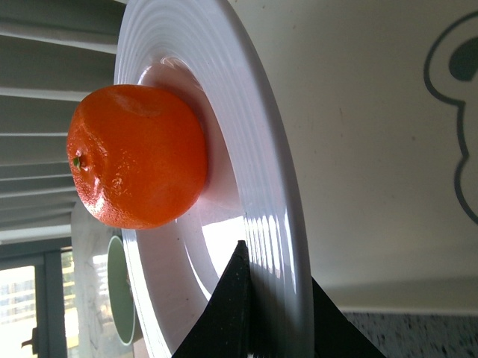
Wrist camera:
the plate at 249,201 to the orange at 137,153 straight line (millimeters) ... 69
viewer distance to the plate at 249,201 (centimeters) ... 7
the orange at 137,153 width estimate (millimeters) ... 64
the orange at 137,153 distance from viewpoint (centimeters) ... 12
